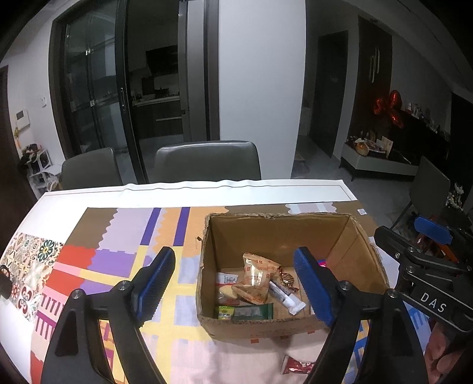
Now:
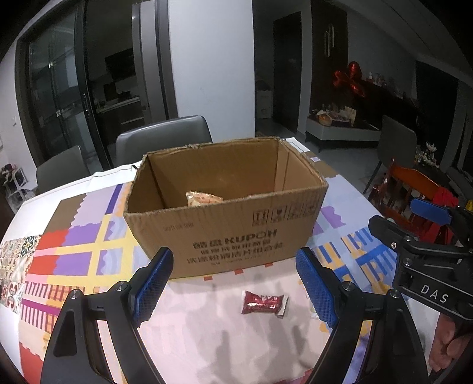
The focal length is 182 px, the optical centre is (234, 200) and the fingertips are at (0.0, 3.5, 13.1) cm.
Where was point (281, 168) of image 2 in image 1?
[344, 244]
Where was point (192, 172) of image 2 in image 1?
[255, 236]
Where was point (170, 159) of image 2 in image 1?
[235, 223]
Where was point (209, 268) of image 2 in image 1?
[256, 331]
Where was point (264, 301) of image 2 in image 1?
[304, 367]
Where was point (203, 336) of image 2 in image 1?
out of view
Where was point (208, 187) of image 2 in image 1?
[267, 251]
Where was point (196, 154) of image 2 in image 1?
[266, 222]
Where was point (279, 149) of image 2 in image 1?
[347, 225]
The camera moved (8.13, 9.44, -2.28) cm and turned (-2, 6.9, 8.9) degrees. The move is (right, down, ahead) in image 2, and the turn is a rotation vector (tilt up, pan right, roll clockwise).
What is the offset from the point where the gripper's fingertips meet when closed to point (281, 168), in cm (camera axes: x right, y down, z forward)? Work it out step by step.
Same point in image 1: (344, 244)
Lens distortion: too large to triangulate
Depth by eye ≈ 31.4 cm
Right of the camera ≈ 8.5 cm
Down from the camera ≈ -5.8 cm
Offset = (right, down, depth) - fingertips = (8.5, -5.8, 31.4) - (0.0, 3.5, 13.1) = (8.5, -9.3, 18.3) cm
Between the fingers? no
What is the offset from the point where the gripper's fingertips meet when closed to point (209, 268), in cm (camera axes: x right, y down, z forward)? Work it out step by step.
Same point in image 1: (256, 331)
Lens distortion: too large to triangulate
Depth by eye ≈ 25.4 cm
Right of the camera ≈ -3.6 cm
Down from the camera ≈ 10.0 cm
Offset = (right, down, depth) - fingertips = (-3.6, 10.0, 25.4) - (0.0, 3.5, 13.1) = (-3.6, 6.5, 12.3) cm
Between the fingers? no
